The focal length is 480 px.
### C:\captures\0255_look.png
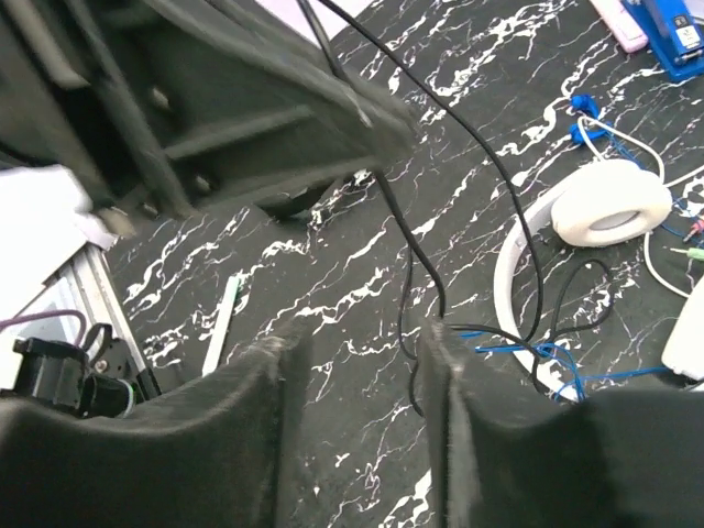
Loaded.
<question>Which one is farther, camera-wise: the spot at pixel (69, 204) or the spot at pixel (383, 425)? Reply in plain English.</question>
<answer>Between the spot at pixel (69, 204) and the spot at pixel (383, 425), the object deeper in the scene is the spot at pixel (69, 204).</answer>
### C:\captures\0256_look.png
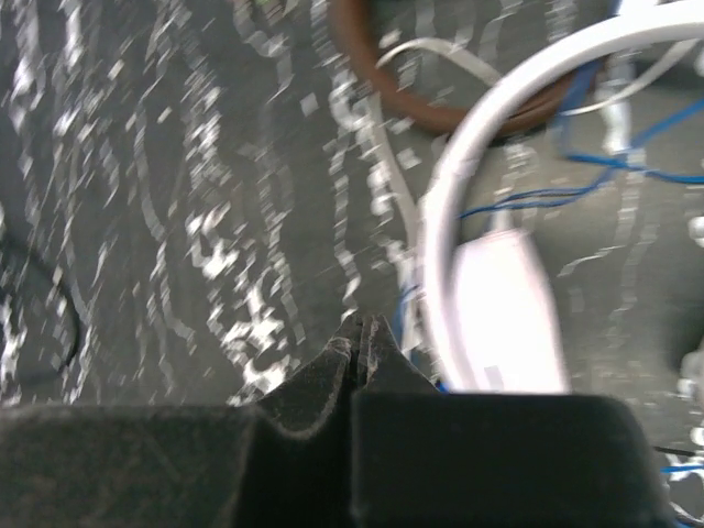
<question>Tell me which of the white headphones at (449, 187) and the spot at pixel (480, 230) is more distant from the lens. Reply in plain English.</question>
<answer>For the white headphones at (449, 187) versus the spot at pixel (480, 230), the deeper object is the spot at pixel (480, 230).</answer>
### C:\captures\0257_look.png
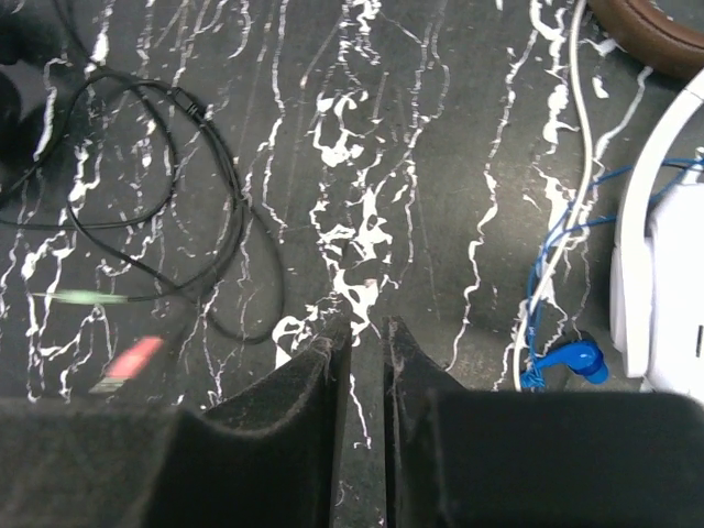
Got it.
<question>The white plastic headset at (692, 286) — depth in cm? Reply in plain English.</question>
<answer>As far as I can tell, the white plastic headset at (692, 286) is 15.1 cm from the camera.</answer>
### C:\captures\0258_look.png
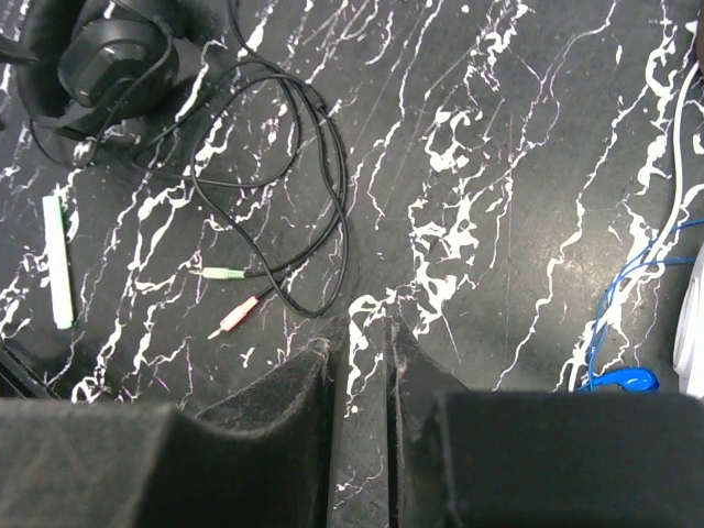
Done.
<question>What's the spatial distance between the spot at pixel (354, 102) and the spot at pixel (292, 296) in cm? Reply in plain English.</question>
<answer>The real-world distance between the spot at pixel (354, 102) and the spot at pixel (292, 296) is approximately 14.4 cm.</answer>
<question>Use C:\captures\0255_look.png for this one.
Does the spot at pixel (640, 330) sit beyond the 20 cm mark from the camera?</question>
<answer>Yes</answer>
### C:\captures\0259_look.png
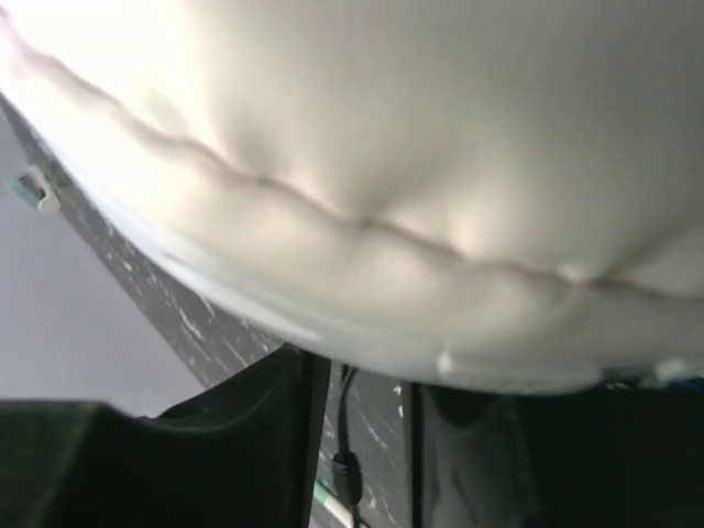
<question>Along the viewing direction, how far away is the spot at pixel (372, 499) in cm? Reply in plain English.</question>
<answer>The camera sees the spot at pixel (372, 499) at a depth of 37.8 cm.</answer>
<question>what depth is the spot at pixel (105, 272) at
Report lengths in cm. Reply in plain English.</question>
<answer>Relative to the camera, the spot at pixel (105, 272) sits at a depth of 77.6 cm.</answer>
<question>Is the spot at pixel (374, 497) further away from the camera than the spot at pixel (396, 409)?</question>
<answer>Yes</answer>
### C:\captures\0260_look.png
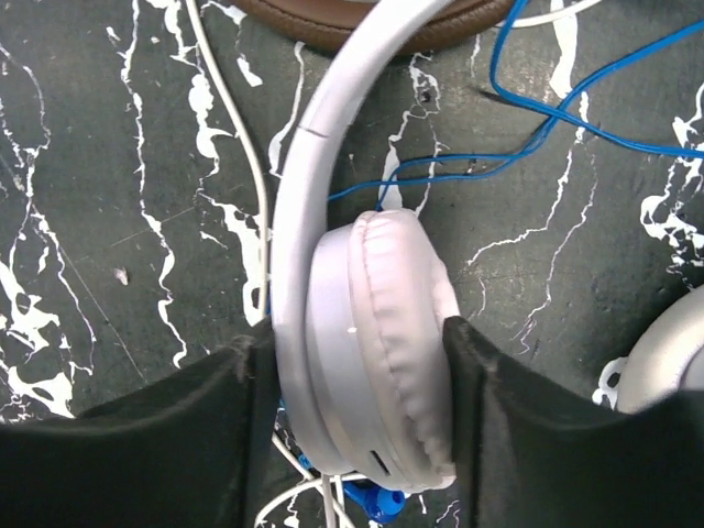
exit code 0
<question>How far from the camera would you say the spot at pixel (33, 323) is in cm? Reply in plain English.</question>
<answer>The image puts the spot at pixel (33, 323) at a depth of 20.8 cm.</answer>
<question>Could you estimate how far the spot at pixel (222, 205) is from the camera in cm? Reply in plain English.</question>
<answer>In camera coordinates, the spot at pixel (222, 205) has a depth of 18.5 cm.</answer>
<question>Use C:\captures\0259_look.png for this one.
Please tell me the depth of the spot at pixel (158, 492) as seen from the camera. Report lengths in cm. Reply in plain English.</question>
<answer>The camera is separated from the spot at pixel (158, 492) by 4.4 cm.</answer>
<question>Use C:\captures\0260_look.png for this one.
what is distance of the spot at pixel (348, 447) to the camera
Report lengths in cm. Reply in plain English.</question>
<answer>The z-distance from the camera to the spot at pixel (348, 447) is 12.1 cm.</answer>
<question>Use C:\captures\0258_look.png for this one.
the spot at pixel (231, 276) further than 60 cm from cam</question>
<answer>No</answer>
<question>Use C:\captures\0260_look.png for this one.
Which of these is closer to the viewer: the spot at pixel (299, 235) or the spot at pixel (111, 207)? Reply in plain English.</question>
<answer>Comparing the spot at pixel (299, 235) and the spot at pixel (111, 207), the smaller distance from the camera belongs to the spot at pixel (299, 235).</answer>
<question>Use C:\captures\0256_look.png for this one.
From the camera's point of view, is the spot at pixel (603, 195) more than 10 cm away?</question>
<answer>Yes</answer>
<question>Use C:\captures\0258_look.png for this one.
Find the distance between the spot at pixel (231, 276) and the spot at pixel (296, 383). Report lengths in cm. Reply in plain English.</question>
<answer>The direct distance between the spot at pixel (231, 276) and the spot at pixel (296, 383) works out to 28.4 cm.</answer>
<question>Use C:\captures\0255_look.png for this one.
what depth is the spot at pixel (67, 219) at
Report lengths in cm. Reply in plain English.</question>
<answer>Relative to the camera, the spot at pixel (67, 219) sits at a depth of 72.6 cm.</answer>
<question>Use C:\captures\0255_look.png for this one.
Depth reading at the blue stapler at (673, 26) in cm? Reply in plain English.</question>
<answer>The z-distance from the camera to the blue stapler at (673, 26) is 44.0 cm.</answer>
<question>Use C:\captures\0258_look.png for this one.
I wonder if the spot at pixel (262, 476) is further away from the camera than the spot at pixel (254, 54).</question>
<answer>No</answer>
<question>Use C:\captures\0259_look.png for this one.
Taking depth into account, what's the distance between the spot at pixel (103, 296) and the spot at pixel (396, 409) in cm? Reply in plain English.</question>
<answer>The spot at pixel (103, 296) and the spot at pixel (396, 409) are 66.7 cm apart.</answer>
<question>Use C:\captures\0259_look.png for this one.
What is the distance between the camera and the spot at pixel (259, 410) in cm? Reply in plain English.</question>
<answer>The spot at pixel (259, 410) has a depth from the camera of 7.4 cm.</answer>
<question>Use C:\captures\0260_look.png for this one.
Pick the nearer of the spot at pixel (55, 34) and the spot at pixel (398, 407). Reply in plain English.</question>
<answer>In the comparison between the spot at pixel (55, 34) and the spot at pixel (398, 407), the closer to the camera is the spot at pixel (398, 407).</answer>
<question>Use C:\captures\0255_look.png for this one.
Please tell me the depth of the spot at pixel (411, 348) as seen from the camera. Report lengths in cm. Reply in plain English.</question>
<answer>From the lens, the spot at pixel (411, 348) is about 45.2 cm away.</answer>
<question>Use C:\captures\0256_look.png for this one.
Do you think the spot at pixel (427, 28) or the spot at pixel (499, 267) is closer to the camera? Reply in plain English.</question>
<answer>Comparing the spot at pixel (427, 28) with the spot at pixel (499, 267), the nearer to the camera is the spot at pixel (499, 267).</answer>
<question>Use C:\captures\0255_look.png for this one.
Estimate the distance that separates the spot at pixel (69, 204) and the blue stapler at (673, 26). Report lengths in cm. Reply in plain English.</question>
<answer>Measured point to point, the spot at pixel (69, 204) and the blue stapler at (673, 26) are 78.2 cm apart.</answer>
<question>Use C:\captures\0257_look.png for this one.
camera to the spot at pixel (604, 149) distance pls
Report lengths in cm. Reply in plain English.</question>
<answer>The estimated depth of the spot at pixel (604, 149) from the camera is 22.5 cm.</answer>
